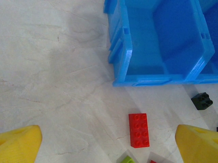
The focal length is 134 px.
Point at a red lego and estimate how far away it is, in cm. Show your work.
Pixel: (138, 130)
Edge pixels: (137, 113), (140, 147)
Apparent size = sqrt((140 - 137)^2 + (147 - 113)^2) = 34 px
Actual size: about 6.3 cm
Distance = focal length * actual size / apparent size = 134 * 6.3 / 34 = 24.8 cm
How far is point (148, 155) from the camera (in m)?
0.268
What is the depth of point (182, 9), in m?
0.267
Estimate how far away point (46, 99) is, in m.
0.254
